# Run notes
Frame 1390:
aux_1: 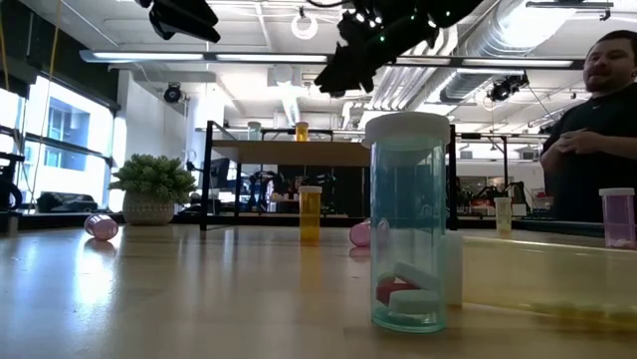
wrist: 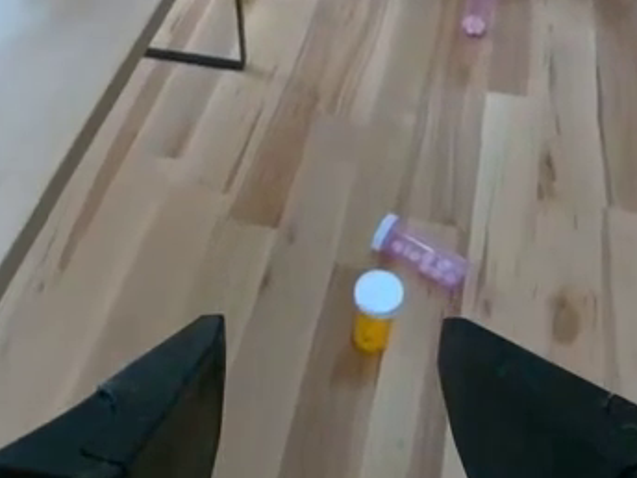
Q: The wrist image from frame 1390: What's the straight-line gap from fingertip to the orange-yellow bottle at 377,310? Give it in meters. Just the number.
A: 0.223
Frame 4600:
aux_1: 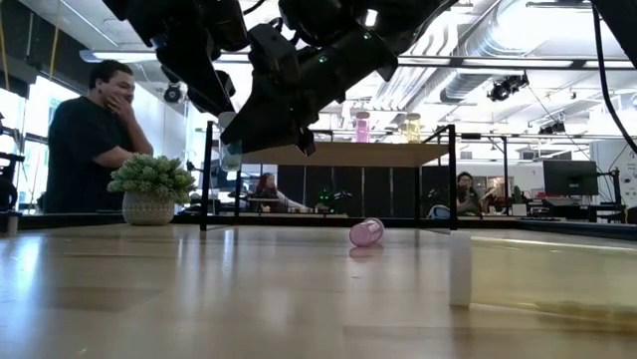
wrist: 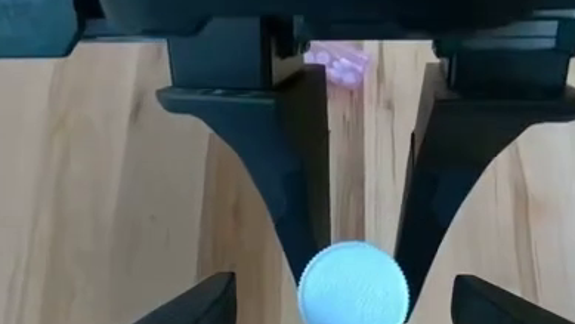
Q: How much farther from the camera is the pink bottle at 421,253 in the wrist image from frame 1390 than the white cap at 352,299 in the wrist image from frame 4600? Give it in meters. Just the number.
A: 0.298
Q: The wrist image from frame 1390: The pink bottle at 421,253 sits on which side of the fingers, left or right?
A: right
